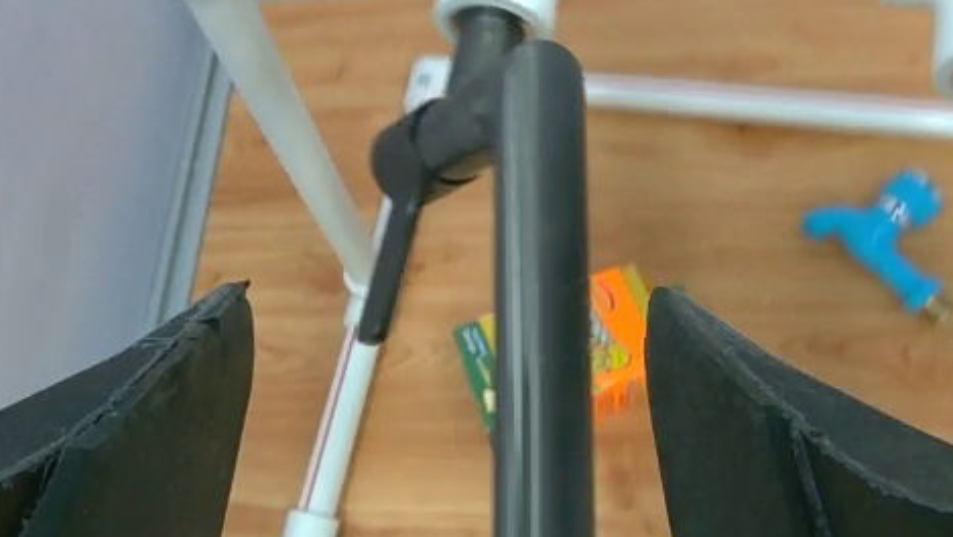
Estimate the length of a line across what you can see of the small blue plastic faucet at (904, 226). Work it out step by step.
Physical size: about 7.1 cm
Opposite edges: (872, 270), (934, 187)
Apparent size = sqrt((934 - 872)^2 + (270 - 187)^2) = 104 px
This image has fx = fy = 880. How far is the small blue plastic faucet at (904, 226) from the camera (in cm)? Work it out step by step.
Depth = focal length * physical size / apparent size = 880 * 7.1 / 104 = 60.1 cm
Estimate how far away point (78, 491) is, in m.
0.077
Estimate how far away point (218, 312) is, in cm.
12.6
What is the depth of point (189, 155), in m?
0.765
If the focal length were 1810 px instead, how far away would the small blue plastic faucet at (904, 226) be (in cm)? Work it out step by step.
Depth = focal length * physical size / apparent size = 1810 * 7.1 / 104 = 123.6 cm
